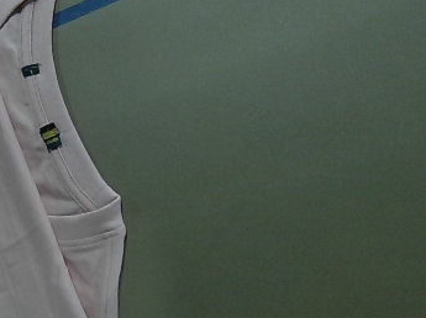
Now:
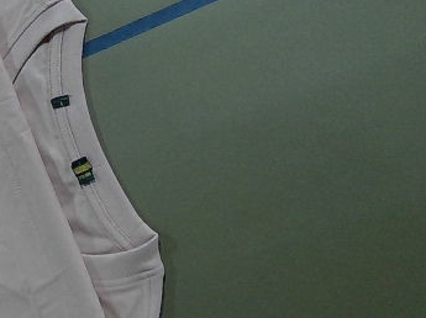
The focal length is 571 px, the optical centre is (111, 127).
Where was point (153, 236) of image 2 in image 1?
[116, 197]
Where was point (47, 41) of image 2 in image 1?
[19, 11]
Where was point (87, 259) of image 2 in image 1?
[52, 220]
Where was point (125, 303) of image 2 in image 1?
[88, 262]
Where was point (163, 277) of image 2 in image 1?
[124, 237]
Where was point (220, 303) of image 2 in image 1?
[177, 261]
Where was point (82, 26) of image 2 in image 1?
out of view
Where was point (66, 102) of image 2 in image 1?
[35, 71]
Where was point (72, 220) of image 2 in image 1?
[39, 183]
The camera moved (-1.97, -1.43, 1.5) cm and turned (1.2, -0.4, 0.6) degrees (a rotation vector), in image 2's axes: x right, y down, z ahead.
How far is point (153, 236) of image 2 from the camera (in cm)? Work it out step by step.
In image 1: (116, 197)
Lens distortion: small
Corrected for the turn = (116, 197) rotated by (-1.2, 0.4, -0.6) degrees = (121, 209)
Disparity in x = 121 − 153 = -32 px
Pixels from centre = 121 − 111 = 10 px
Depth = (focal length × move right − pixels from centre × move ahead) / disparity = (571 × (-1.97) − 10 × 1.5) / (-32) = (-1124.87 − 15) / (-32) = -1139.87 / (-32) = 35.6 cm
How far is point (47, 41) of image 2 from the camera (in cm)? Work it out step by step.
In image 1: (19, 11)
Lens distortion: small
Corrected for the turn = (19, 11) rotated by (-1.2, 0.4, -0.6) degrees = (22, 24)
Disparity in x = 22 − 47 = -25 px
Pixels from centre = 22 − 111 = -89 px
Depth = (focal length × move right − pixels from centre × move ahead) / disparity = (571 × (-1.97) − (-89) × 1.5) / (-25) = (-1124.87 − (-133.5)) / (-25) = -991.37 / (-25) = 39.7 cm
